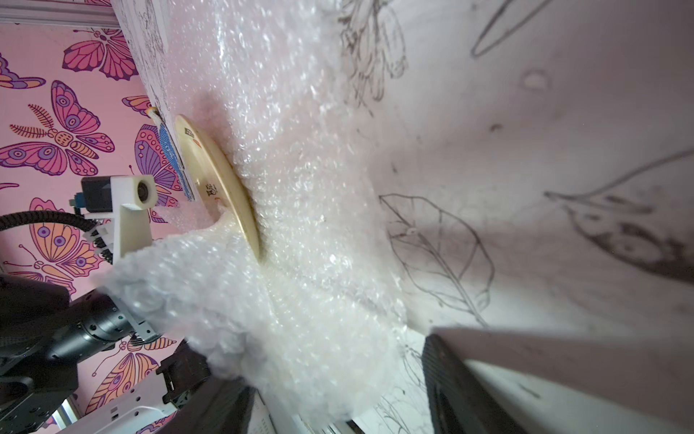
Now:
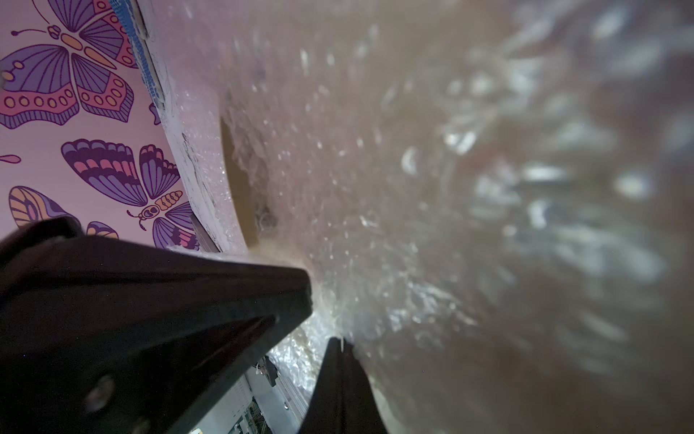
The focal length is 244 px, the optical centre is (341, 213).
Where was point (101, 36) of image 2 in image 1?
[163, 178]
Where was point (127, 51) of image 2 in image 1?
[177, 182]
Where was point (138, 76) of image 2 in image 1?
[183, 195]
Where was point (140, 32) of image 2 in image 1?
[181, 167]
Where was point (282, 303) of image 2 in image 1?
moved
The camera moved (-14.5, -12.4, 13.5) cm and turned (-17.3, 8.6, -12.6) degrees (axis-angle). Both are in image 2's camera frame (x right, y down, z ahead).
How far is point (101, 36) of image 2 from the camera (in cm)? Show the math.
Match in image 1: (163, 178)
Lens distortion: small, but non-square pixels can throw off triangulation
Estimated depth ≈ 40.9 cm
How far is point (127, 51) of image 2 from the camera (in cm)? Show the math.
Match in image 1: (177, 182)
Lens distortion: small, but non-square pixels can throw off triangulation
Estimated depth ≈ 43.3 cm
